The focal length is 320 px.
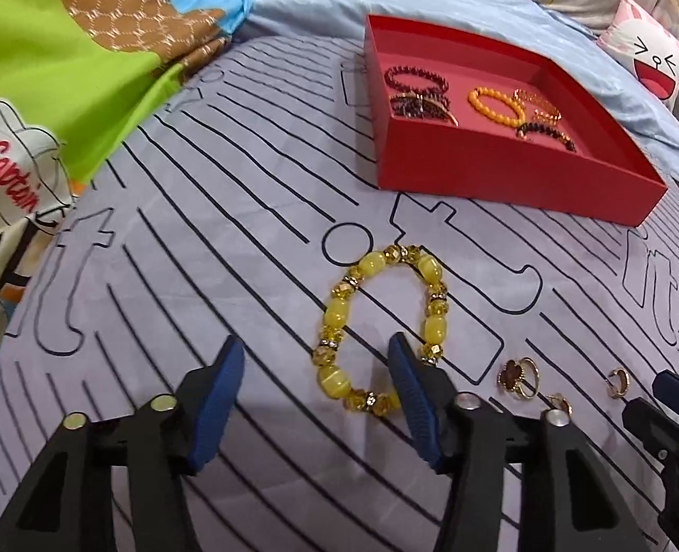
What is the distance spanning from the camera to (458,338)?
13.9 centimetres

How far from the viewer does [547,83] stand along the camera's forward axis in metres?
0.29

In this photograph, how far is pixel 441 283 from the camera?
0.495 ft

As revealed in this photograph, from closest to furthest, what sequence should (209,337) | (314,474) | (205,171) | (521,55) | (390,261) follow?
(314,474) → (209,337) → (390,261) → (205,171) → (521,55)

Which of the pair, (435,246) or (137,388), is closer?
(137,388)

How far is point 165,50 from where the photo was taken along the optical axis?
0.23m

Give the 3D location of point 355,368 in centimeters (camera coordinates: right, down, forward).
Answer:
(0.7, 3.8, 13.0)

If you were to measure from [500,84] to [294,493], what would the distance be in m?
0.41

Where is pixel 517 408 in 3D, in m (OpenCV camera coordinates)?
(0.082, 0.061, 0.122)

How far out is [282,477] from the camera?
10.5 cm

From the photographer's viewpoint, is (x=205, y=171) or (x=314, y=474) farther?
(x=205, y=171)

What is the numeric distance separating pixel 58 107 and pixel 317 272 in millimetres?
249

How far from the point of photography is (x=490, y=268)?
159 millimetres

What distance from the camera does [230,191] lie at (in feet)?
0.57

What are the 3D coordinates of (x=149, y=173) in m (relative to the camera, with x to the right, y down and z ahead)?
(-0.123, -0.066, 0.177)

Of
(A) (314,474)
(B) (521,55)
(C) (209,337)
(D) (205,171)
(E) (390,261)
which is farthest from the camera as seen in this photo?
(B) (521,55)

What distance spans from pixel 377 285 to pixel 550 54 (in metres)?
0.53

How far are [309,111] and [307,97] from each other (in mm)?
24

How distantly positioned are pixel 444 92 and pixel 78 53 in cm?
35.9

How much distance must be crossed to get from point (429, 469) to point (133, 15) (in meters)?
0.48

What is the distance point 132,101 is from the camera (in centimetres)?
22.6

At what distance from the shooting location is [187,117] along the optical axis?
21.3cm
